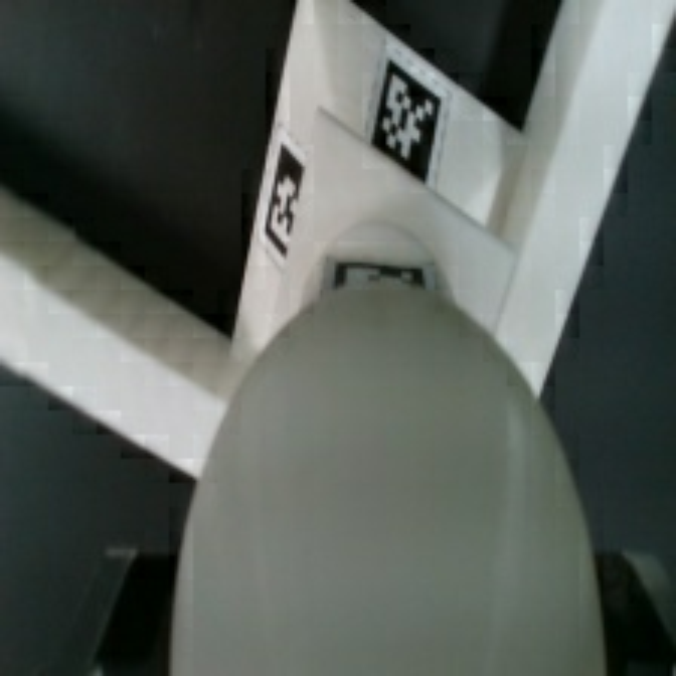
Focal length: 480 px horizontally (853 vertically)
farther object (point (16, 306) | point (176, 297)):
Point (176, 297)
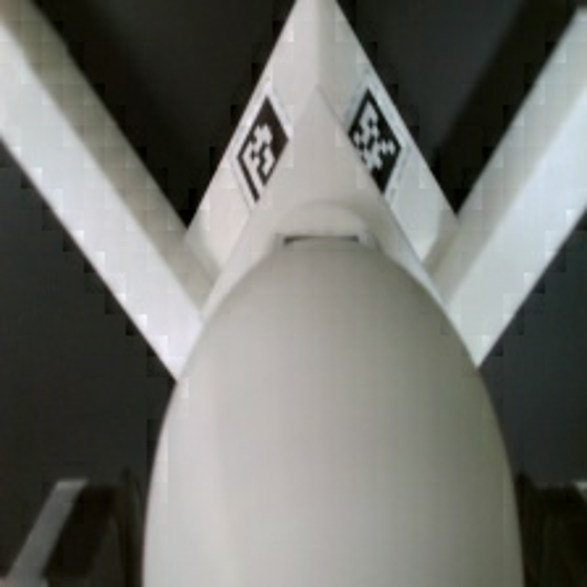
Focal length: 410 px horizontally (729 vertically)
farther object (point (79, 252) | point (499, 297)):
Point (79, 252)
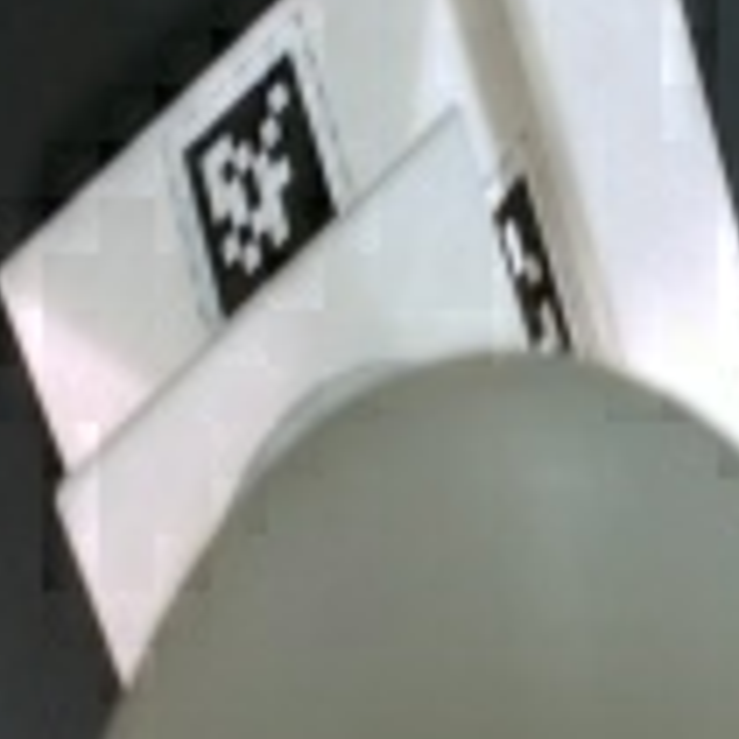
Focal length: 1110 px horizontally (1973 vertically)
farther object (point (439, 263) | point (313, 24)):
Point (313, 24)
